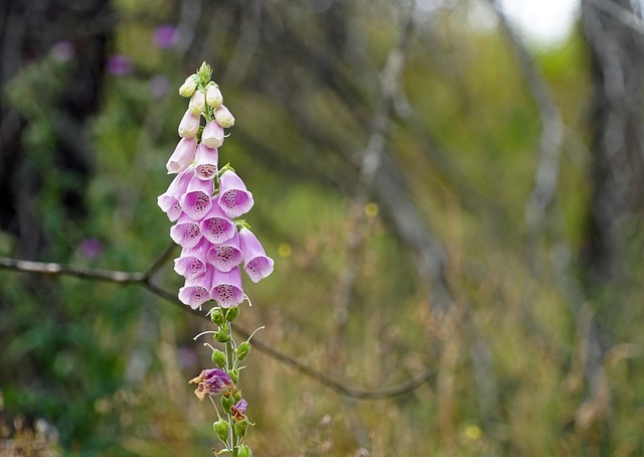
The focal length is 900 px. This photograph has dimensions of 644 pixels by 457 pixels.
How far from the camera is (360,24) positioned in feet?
15.4

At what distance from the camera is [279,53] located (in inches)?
167

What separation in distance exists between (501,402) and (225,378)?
2.67 metres

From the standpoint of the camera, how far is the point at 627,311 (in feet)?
14.1

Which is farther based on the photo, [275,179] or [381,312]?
[275,179]

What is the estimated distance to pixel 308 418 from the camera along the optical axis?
245 cm

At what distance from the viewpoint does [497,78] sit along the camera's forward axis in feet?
27.0

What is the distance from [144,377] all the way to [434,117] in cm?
452

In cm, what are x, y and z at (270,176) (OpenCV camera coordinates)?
(-30, -30, 517)

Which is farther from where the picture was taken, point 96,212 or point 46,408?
point 96,212

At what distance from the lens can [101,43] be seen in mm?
4035

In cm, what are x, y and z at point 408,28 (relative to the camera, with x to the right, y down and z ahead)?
(31, -73, 326)

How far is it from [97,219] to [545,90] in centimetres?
200

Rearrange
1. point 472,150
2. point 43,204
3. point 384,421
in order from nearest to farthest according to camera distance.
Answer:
point 384,421, point 43,204, point 472,150

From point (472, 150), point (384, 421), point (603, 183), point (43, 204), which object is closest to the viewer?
point (384, 421)

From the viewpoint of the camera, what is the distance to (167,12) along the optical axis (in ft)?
14.1

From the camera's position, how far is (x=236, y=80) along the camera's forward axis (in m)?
4.09

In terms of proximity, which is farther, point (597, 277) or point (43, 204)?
point (597, 277)

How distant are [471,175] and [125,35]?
3748mm

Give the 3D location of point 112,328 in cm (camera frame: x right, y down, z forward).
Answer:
(-82, 39, 351)

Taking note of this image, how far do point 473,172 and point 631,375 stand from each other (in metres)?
3.98

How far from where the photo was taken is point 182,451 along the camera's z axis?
301 cm

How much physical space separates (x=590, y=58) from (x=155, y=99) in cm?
254
